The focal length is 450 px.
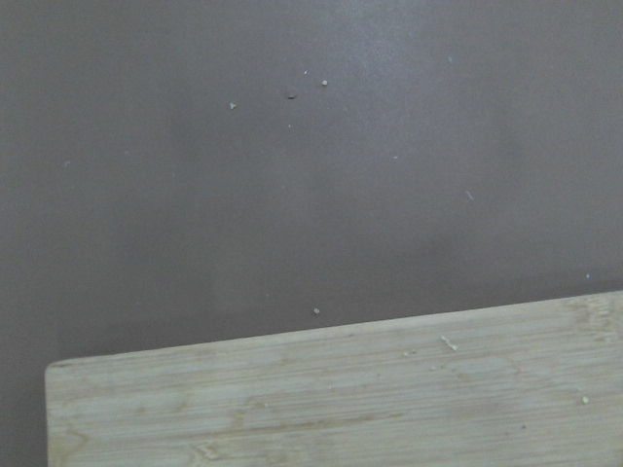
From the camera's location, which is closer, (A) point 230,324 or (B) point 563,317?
(B) point 563,317

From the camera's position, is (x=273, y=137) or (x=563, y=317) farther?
(x=273, y=137)

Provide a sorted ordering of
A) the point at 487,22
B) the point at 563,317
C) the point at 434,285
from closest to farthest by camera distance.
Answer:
the point at 563,317
the point at 434,285
the point at 487,22

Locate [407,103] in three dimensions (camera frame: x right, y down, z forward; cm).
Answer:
(4.9, -6.7, 23.5)

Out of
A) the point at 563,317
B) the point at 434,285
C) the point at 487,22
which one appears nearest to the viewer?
the point at 563,317

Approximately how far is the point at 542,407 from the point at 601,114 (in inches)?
5.72

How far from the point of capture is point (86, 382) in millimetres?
212

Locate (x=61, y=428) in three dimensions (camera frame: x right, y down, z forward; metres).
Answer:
(-0.117, 0.092, 0.209)

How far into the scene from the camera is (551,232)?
0.217 meters

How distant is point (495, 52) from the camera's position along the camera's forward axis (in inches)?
9.26

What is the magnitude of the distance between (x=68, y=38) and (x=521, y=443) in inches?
12.36

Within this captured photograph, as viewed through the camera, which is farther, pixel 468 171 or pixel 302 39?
pixel 302 39

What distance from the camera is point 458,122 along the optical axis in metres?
0.231

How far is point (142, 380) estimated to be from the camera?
20.9 cm

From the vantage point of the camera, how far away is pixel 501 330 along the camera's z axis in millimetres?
198

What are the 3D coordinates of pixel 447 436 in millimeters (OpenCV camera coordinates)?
(58, 88, 194)

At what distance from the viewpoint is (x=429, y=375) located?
0.198m

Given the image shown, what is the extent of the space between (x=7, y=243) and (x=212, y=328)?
124 mm

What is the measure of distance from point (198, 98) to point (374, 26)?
0.339ft

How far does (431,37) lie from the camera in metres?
0.240

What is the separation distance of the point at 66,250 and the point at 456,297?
20.2 cm

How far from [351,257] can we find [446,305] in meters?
0.051

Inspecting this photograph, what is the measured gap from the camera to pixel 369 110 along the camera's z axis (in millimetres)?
236
